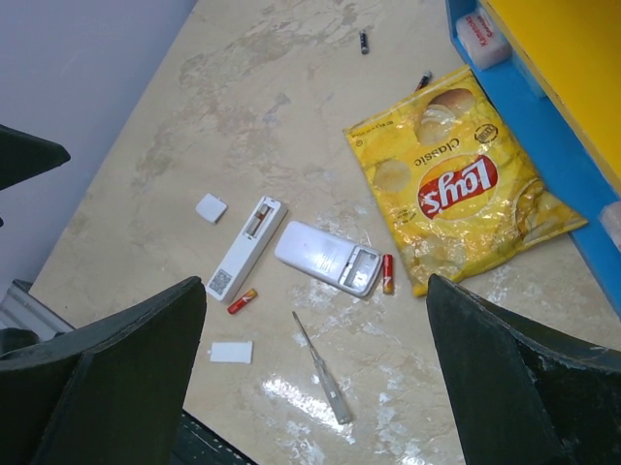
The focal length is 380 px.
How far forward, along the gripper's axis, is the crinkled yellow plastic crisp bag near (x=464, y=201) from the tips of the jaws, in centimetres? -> 20.2 centimetres
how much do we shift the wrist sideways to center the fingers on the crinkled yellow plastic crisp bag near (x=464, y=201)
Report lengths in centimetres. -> right: 15.3 centimetres
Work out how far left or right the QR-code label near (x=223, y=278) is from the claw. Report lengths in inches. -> left: 4.8 inches
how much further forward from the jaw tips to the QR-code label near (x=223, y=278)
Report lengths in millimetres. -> 193 millimetres
